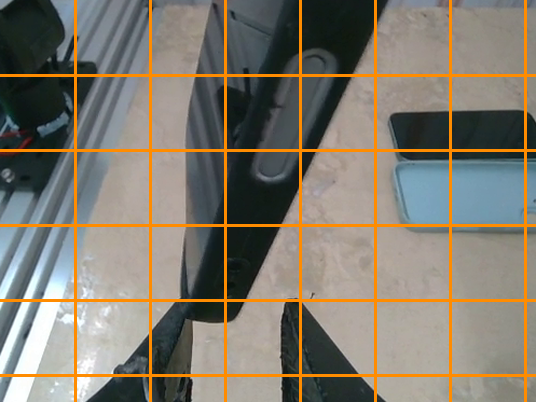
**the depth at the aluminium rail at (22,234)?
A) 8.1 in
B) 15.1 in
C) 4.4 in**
B) 15.1 in

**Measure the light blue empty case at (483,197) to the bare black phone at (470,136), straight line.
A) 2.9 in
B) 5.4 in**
A) 2.9 in

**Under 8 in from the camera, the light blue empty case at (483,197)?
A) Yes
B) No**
B) No

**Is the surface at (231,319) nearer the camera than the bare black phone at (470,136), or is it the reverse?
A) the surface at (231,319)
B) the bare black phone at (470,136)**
A) the surface at (231,319)

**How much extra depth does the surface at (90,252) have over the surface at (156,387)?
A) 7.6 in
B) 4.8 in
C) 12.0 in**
C) 12.0 in

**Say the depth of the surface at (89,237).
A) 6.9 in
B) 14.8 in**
B) 14.8 in

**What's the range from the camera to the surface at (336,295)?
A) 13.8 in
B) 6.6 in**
A) 13.8 in

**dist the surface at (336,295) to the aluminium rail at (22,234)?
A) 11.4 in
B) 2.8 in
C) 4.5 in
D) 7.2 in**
A) 11.4 in

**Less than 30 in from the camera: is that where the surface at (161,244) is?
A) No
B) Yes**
B) Yes

